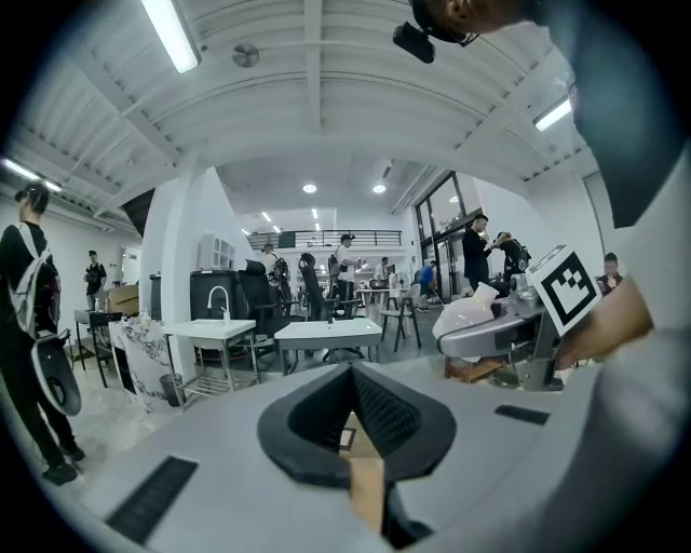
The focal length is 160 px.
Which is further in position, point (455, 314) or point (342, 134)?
point (342, 134)

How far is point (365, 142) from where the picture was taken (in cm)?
144.6

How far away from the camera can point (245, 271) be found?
63.14 inches

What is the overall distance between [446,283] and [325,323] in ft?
16.381

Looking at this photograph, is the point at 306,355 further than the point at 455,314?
Yes

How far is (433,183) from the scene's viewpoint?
4815mm

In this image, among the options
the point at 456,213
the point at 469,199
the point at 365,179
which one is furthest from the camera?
the point at 365,179

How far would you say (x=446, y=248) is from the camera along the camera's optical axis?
15.930 feet

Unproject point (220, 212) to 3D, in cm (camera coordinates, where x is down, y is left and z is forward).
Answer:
(-147.2, 280.8, 295.1)

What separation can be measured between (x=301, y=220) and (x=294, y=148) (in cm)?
590.8

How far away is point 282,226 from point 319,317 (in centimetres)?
667.4

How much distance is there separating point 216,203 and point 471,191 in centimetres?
628.7

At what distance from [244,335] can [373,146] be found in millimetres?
2316

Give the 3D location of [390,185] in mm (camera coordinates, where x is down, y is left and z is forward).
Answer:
(-3621, -1679, 5724)

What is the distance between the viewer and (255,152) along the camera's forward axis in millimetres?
1416

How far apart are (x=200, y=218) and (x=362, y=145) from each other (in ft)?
9.752

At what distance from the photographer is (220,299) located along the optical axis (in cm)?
147.1

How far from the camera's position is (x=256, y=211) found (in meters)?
6.504

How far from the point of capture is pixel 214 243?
2.491 metres

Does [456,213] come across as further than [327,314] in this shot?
Yes

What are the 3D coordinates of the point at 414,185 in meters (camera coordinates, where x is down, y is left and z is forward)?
(-3.269, -2.348, 5.032)

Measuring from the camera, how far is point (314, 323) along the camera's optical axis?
1.338m

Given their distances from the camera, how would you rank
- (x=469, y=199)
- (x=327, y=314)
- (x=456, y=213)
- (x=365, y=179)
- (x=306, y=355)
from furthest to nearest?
(x=365, y=179), (x=456, y=213), (x=469, y=199), (x=306, y=355), (x=327, y=314)
